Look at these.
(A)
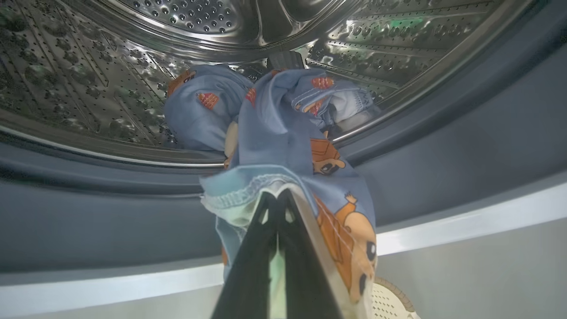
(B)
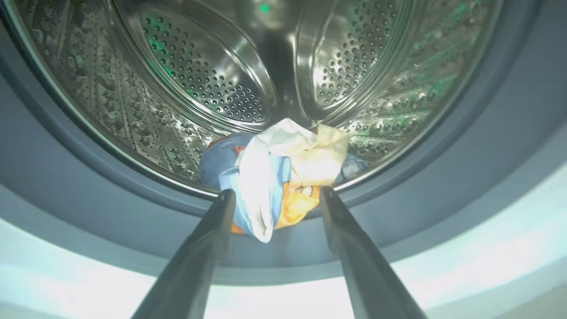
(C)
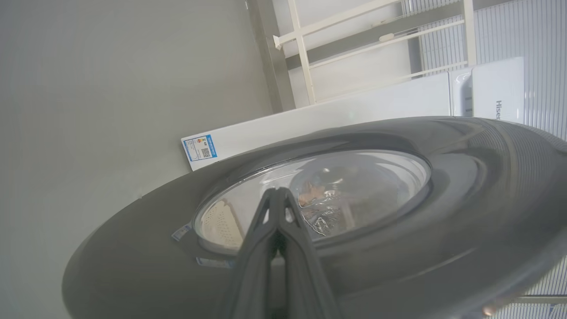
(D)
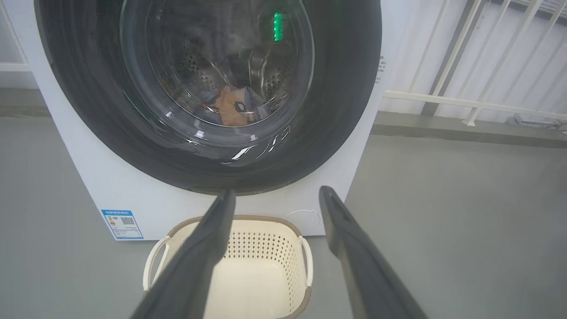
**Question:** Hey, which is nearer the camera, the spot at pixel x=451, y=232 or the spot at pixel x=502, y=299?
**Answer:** spot at pixel x=502, y=299

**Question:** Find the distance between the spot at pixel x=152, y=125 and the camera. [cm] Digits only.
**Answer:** 35.3

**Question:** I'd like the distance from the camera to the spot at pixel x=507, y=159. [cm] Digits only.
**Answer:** 109.9

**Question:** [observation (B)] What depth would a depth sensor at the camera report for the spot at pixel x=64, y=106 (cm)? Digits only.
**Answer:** 14.0

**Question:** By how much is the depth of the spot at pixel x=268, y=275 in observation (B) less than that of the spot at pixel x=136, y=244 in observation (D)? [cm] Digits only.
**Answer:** 36.7

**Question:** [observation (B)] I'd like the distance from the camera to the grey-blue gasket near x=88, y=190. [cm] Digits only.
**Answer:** 14.1

